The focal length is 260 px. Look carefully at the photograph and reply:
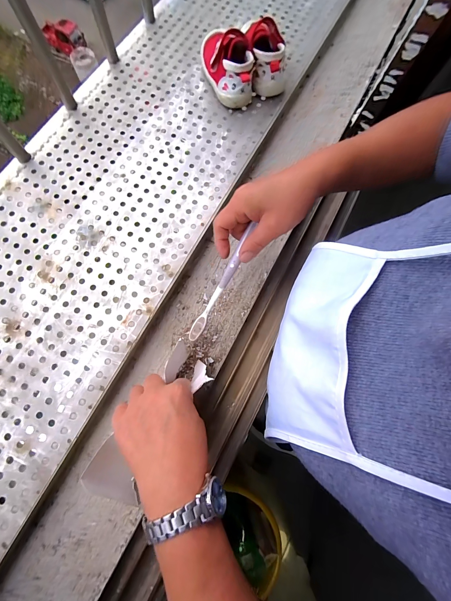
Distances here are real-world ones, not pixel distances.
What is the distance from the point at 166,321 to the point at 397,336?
266 mm

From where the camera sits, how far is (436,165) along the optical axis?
0.982 feet

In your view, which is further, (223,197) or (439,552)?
(223,197)

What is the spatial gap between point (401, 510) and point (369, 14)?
2.968ft

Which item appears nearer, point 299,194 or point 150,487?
point 150,487

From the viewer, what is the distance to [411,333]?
185 millimetres

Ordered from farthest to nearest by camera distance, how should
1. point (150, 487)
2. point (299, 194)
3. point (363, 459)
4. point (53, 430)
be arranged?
point (53, 430) > point (299, 194) > point (150, 487) > point (363, 459)

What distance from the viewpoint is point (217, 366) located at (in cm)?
34.5

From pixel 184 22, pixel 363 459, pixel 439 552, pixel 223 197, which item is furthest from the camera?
pixel 184 22

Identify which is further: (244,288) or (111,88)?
(111,88)

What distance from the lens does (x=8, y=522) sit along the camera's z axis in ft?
0.88

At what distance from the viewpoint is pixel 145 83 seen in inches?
17.22

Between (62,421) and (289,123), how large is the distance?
56.8cm

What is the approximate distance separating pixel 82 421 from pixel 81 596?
181 mm

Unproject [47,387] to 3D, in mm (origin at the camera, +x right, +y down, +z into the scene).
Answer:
(-216, 106, 307)

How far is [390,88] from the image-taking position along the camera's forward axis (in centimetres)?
37.3

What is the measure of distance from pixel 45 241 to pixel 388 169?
43.6cm

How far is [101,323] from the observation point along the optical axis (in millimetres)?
328

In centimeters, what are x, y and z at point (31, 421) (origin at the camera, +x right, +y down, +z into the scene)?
(-22.7, 14.3, 29.6)

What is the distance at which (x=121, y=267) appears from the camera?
1.143 ft

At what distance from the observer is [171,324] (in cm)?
35.9

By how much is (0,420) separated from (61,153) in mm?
375

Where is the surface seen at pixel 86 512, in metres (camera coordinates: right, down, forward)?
(-0.162, 0.247, 0.294)
